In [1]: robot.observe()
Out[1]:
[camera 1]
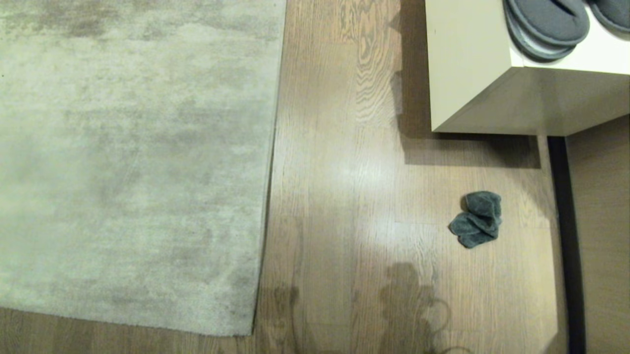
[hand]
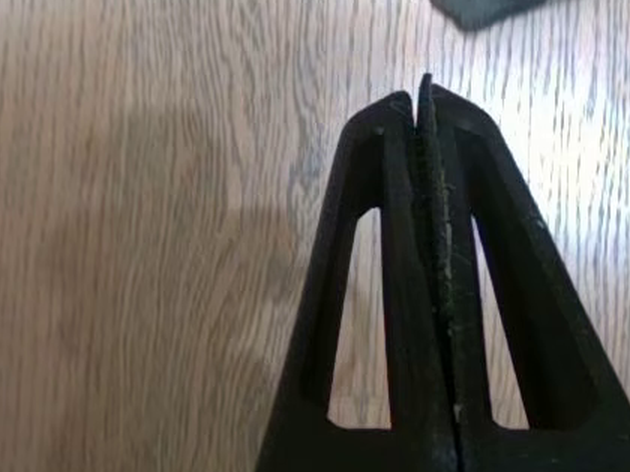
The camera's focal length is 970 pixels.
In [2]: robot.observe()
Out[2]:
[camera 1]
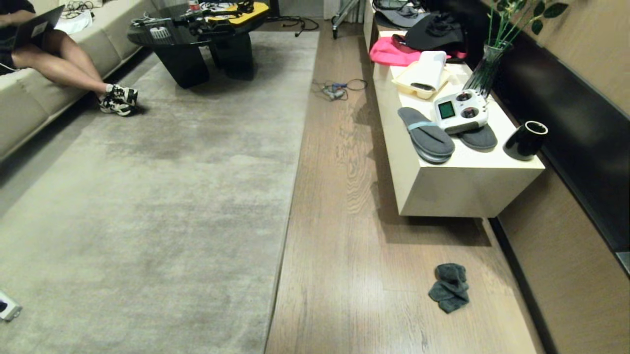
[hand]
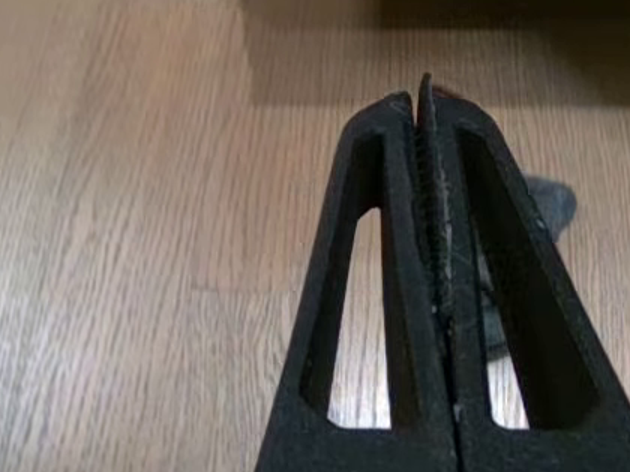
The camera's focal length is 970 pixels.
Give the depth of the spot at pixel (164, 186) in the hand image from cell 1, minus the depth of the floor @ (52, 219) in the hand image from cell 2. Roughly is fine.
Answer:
-242 mm
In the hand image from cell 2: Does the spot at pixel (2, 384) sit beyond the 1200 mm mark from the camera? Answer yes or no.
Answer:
no
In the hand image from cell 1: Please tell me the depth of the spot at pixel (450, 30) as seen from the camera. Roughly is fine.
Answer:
583 mm
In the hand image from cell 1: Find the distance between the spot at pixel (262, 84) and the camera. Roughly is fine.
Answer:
590 mm
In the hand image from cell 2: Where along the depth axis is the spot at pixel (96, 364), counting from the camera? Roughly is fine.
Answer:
778 mm
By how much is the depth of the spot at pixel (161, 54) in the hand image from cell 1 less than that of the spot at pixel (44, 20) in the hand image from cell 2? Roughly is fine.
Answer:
347 mm
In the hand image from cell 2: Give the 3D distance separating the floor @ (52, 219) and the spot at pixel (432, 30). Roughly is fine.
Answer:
391 mm
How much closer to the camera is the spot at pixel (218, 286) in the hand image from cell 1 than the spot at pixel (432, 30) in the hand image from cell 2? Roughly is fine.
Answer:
308 mm
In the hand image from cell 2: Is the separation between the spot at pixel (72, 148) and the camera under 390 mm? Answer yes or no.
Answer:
no
